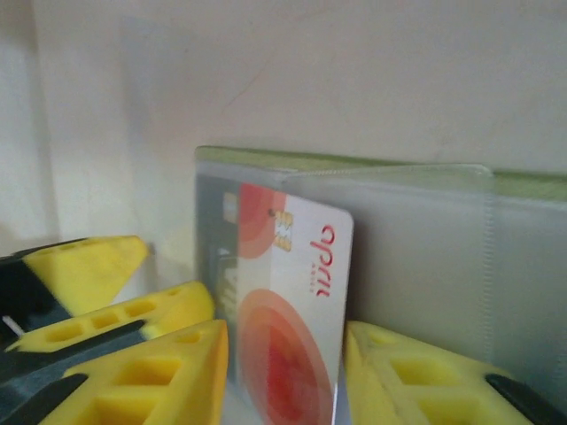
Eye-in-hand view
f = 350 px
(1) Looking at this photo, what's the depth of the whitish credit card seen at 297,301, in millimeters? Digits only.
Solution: 106
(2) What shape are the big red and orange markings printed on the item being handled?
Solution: They are rounded, like concentric circles or ovals.
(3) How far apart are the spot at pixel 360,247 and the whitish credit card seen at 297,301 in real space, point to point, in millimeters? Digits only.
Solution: 25
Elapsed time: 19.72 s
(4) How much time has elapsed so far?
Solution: 19.72 s
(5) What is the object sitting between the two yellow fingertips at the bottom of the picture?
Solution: a white and red card
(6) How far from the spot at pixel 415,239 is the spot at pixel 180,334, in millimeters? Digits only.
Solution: 62
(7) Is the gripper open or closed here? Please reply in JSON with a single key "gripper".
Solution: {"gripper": "closed"}
